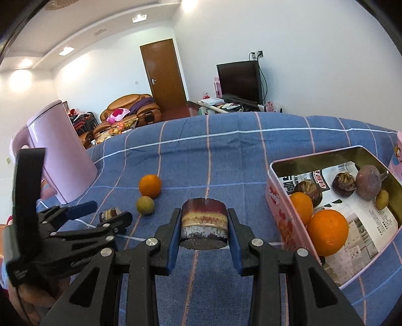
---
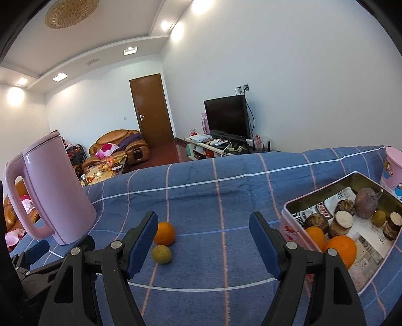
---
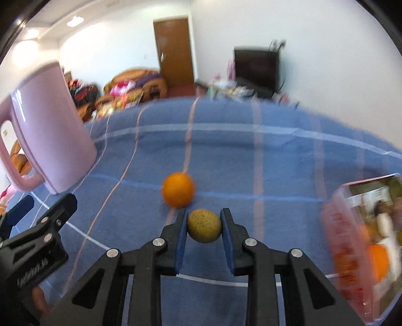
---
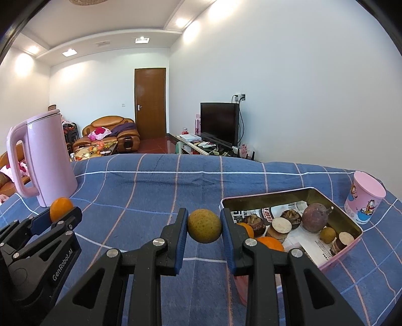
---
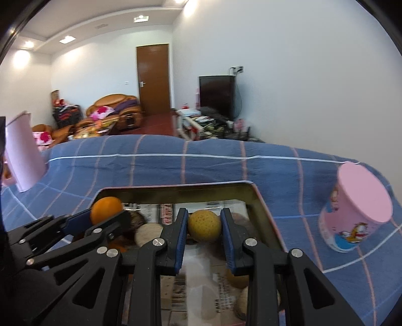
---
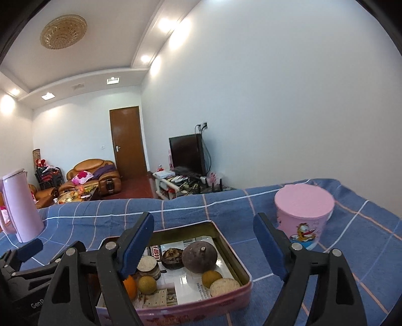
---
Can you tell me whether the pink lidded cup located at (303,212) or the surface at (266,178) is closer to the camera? The pink lidded cup located at (303,212) sits closer.
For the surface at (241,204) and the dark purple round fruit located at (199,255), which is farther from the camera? Probably the surface at (241,204).
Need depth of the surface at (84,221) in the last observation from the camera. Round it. Roughly 0.29 meters from the viewpoint.
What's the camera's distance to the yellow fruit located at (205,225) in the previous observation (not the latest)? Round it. It's roughly 0.10 meters from the lens.
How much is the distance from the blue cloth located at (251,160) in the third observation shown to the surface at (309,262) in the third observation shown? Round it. roughly 0.15 meters
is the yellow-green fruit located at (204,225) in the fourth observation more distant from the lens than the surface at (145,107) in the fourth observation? no
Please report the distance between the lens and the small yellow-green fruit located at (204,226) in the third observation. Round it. The small yellow-green fruit located at (204,226) in the third observation sits about 0.10 meters away.
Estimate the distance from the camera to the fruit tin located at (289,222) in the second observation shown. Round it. About 0.15 meters from the camera.
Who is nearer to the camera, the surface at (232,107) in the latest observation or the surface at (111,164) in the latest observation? Should be the surface at (232,107) in the latest observation.
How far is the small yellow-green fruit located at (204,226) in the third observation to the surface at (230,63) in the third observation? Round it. Approximately 2.30 meters.
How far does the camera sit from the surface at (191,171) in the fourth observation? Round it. 0.31 meters or so.
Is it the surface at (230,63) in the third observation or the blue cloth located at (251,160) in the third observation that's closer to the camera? Pretty sure it's the blue cloth located at (251,160) in the third observation.
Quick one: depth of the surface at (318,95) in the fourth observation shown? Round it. Looks like 0.76 meters.
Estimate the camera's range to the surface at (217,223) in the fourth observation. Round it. I'd say 0.11 meters.
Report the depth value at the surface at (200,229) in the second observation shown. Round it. Roughly 0.22 meters.
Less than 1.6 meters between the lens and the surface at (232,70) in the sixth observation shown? yes
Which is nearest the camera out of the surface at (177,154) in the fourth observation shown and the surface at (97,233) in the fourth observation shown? It's the surface at (97,233) in the fourth observation shown.
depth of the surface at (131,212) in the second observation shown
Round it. Approximately 0.27 meters.
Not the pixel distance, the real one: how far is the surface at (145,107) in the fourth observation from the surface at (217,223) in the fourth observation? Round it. It's about 4.37 meters.
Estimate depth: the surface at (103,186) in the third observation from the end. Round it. The camera is 0.31 meters from the surface at (103,186) in the third observation from the end.
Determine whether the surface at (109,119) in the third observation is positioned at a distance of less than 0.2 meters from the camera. no
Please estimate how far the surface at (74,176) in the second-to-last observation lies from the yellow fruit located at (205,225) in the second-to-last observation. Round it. Around 0.32 meters, point to point.
